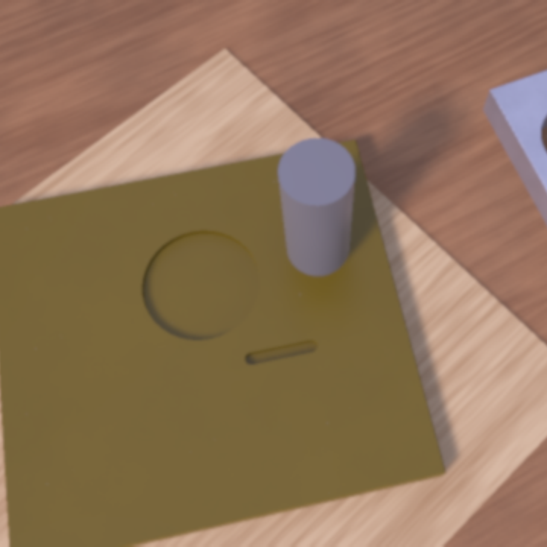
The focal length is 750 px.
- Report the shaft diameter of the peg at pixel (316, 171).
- Roughly 3cm.
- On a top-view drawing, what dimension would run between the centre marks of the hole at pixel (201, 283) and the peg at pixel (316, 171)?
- Roughly 5cm.
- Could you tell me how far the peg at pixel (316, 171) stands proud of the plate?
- Roughly 7cm.
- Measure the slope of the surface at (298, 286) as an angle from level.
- Roughly 0°.
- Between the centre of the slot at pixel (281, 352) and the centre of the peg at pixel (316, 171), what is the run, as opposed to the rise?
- Roughly 5cm.
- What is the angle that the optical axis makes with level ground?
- Roughly 68°.
